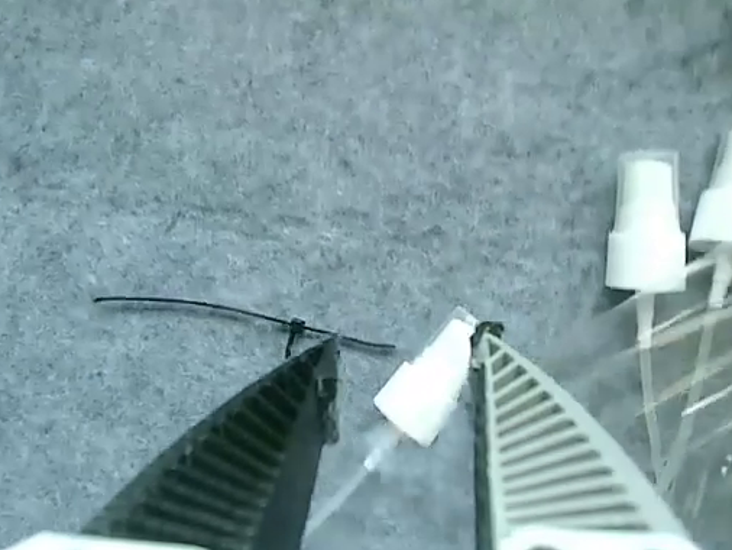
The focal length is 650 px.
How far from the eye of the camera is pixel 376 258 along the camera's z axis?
0.230 m

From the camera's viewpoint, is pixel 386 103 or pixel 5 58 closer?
pixel 386 103

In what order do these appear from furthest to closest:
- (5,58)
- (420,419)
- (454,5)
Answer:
(5,58), (454,5), (420,419)

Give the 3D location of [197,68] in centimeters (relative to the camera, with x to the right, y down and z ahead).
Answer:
(-6.4, -7.8, 24.6)

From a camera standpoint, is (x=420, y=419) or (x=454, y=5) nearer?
(x=420, y=419)

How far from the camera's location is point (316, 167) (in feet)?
0.774

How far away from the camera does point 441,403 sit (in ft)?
0.663

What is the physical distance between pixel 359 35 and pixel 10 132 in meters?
0.143

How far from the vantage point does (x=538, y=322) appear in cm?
22.0

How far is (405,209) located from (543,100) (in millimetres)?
60

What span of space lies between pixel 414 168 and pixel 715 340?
11.3cm

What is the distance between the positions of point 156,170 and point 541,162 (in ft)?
0.462

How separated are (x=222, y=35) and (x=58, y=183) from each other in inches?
3.36

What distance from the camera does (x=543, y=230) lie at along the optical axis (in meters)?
0.222

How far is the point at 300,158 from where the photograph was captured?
0.778 feet

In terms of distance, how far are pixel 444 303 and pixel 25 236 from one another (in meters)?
0.164

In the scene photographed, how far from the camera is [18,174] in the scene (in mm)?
255

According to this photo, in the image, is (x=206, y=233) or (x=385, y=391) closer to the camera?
(x=385, y=391)

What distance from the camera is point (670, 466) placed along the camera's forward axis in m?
0.212

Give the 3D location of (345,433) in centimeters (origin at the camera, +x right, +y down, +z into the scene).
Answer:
(-0.7, 5.5, 22.8)

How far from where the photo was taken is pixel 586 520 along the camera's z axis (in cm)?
8.3

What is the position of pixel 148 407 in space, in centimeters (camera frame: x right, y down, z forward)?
(-8.0, 4.9, 24.0)

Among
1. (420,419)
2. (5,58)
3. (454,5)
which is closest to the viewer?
(420,419)
